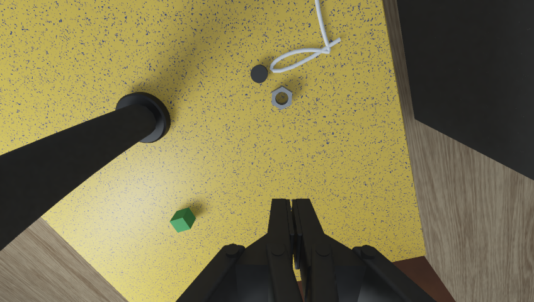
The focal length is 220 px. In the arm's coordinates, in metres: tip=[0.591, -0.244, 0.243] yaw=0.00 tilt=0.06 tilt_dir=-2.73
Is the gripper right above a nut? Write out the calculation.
Nut: pixel (281, 104)
Where the gripper would land: (285, 98)
Offset right in the picture ≈ -0.005 m
Offset up in the picture ≈ -0.007 m
Picture right, in the arm's axes = (cos(yaw), sin(yaw)) = (cos(0.00), sin(0.00)) = (1.000, 0.000)
Picture up, in the arm's axes = (-sin(yaw), cos(yaw)) = (0.000, 1.000)
Move = offset right × picture right + offset up × picture up = -0.005 × (1.000, 0.000) + (-0.007) × (0.000, 1.000) = (-0.005, -0.007) m
Goal = tip + move = (0.591, -0.244) + (-0.005, -0.007) = (0.586, -0.251) m
Length of the move = √((-0.005)² + (-0.007)²) = 0.009 m
Lined up (within 0.02 m)? 0.009 < 0.02, so yes
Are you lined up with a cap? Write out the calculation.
Cap: pixel (259, 73)
Where the gripper would land: (285, 98)
Offset right in the picture ≈ -0.042 m
Offset up in the picture ≈ 0.041 m
Picture right, in the arm's axes = (cos(yaw), sin(yaw)) = (cos(0.00), sin(0.00)) = (1.000, 0.000)
Picture up, in the arm's axes = (-sin(yaw), cos(yaw)) = (0.000, 1.000)
Move = offset right × picture right + offset up × picture up = -0.042 × (1.000, 0.000) + 0.041 × (0.000, 1.000) = (-0.042, 0.041) m
Goal = tip + move = (0.591, -0.244) + (-0.042, 0.041) = (0.549, -0.203) m
Length of the move = √((-0.042)² + 0.041²) = 0.059 m
Lined up (within 0.02 m)? 0.059 ≥ 0.02, so no
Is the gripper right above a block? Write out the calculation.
Block: pixel (182, 219)
Where the gripper would land: (285, 98)
Offset right in the picture ≈ -0.204 m
Offset up in the picture ≈ -0.245 m
Picture right, in the arm's axes = (cos(yaw), sin(yaw)) = (cos(0.00), sin(0.00)) = (1.000, 0.000)
Picture up, in the arm's axes = (-sin(yaw), cos(yaw)) = (0.000, 1.000)
Move = offset right × picture right + offset up × picture up = -0.204 × (1.000, 0.000) + (-0.245) × (0.000, 1.000) = (-0.204, -0.245) m
Goal = tip + move = (0.591, -0.244) + (-0.204, -0.245) = (0.387, -0.489) m
Length of the move = √((-0.204)² + (-0.245)²) = 0.319 m
Lined up (within 0.02 m)? 0.319 ≥ 0.02, so no
